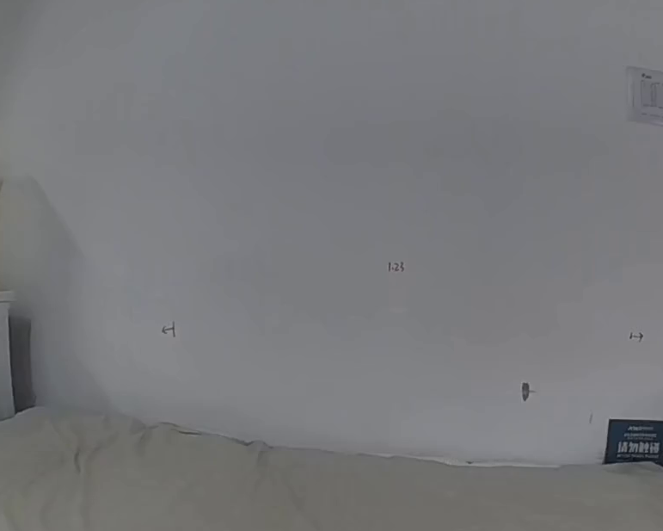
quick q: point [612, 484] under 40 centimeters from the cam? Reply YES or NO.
NO
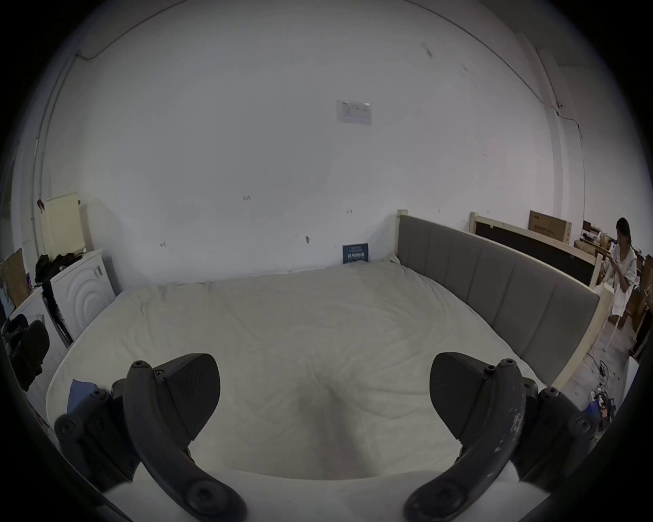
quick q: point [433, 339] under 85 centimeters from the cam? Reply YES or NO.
YES
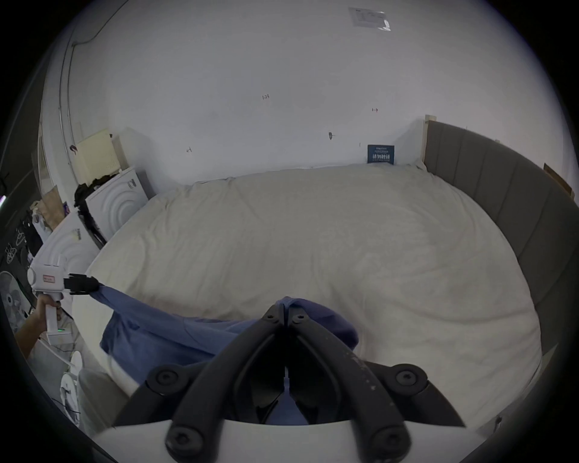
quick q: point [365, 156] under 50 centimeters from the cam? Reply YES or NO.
NO
